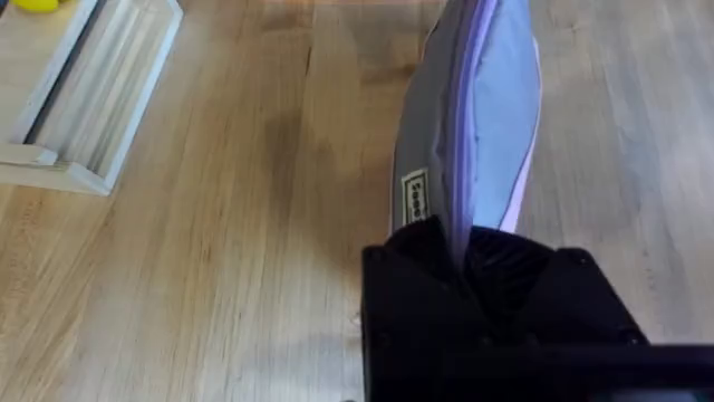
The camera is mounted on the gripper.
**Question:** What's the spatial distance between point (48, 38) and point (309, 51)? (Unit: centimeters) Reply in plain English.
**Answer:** The segment joining point (48, 38) and point (309, 51) has a length of 19.3 centimeters.

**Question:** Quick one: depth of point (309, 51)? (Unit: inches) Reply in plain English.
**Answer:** The range from the camera to point (309, 51) is 13.5 inches.

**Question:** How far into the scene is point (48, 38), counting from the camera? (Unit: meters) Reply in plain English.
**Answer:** Point (48, 38) sits 0.300 meters from the camera.

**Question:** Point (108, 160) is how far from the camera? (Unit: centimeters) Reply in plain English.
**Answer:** The camera sees point (108, 160) at a depth of 31.2 centimeters.

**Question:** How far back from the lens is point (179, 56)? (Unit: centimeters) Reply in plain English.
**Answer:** In this image, the depth of point (179, 56) is roughly 35.7 centimeters.

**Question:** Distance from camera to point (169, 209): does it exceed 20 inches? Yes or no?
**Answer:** No.

